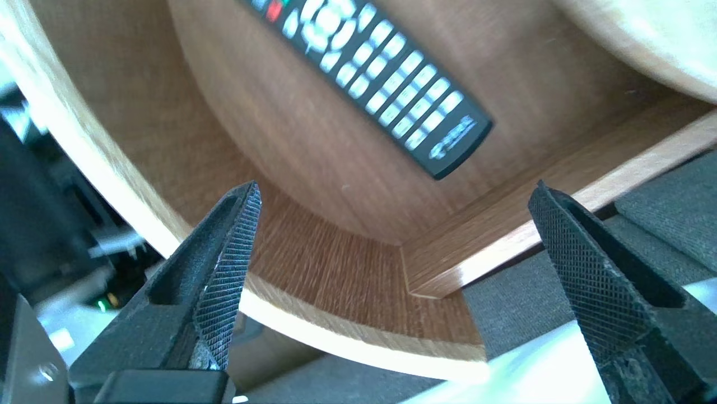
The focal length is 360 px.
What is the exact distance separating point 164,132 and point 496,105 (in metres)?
0.192

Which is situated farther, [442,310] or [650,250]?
[650,250]

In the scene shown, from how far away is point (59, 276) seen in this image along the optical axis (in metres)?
0.294

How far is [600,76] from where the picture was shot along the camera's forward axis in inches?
8.69

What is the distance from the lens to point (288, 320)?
0.511 feet

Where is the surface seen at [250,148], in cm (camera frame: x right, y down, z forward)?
(-7.5, -3.7, 24.7)

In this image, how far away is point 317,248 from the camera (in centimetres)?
21.5

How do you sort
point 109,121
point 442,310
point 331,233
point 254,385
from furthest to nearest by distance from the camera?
point 254,385 > point 331,233 > point 442,310 > point 109,121

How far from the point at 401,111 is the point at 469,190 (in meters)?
0.076

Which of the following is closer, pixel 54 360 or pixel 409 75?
pixel 409 75

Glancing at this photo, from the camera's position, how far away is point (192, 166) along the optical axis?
0.184m

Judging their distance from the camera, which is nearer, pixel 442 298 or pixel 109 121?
pixel 109 121

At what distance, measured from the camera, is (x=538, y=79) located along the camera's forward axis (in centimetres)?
22.3

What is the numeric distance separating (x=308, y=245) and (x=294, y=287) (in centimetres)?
4.6

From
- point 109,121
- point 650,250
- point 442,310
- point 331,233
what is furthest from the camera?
point 650,250

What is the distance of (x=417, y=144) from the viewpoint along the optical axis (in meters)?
0.217

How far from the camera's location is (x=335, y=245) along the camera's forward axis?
23.0cm

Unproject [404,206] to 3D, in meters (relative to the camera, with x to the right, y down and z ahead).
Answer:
(0.031, 0.002, 0.253)

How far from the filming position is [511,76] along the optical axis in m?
0.224

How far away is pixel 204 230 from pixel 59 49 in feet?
0.372

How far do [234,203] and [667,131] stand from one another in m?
0.200

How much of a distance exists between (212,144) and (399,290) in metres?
0.139

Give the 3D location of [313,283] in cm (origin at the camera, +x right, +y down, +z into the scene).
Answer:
(-2.3, 4.0, 17.9)
